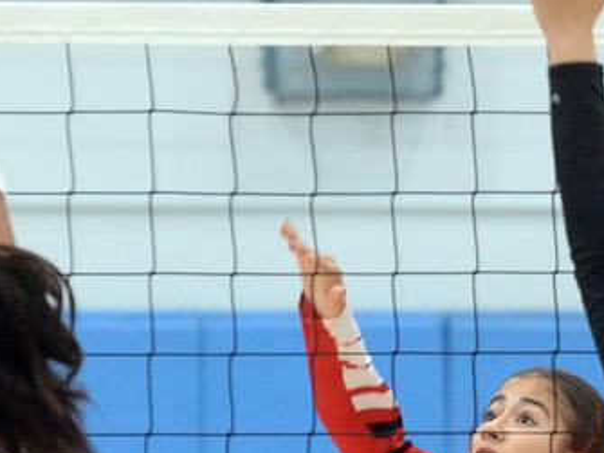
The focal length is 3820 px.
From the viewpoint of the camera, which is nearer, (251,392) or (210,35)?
(210,35)

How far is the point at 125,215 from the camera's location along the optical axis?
43.3 feet

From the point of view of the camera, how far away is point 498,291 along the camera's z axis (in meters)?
13.0

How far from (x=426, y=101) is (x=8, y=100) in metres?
1.49

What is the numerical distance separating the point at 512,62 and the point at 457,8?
22.0 ft

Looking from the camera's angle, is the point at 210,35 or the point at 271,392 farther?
the point at 271,392

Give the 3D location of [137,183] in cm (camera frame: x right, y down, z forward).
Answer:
(-57, -15, 1321)

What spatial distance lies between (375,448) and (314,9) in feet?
2.62

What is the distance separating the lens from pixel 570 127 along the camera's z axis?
4.49 metres

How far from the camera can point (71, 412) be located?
173 inches

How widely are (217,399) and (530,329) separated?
3.30ft

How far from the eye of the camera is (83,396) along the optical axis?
14.6 ft

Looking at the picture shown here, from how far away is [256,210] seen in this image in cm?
1313

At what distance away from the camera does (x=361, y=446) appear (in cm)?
695

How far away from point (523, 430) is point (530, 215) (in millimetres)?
6119

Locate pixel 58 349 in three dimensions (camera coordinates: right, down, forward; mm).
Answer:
(-274, 138, 4311)

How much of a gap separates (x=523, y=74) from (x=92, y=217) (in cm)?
167

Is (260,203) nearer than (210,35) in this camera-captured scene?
No

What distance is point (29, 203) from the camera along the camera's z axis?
12958 mm

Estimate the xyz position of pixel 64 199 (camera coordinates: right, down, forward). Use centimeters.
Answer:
(-80, -9, 1286)

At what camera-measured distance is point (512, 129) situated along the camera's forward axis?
533 inches
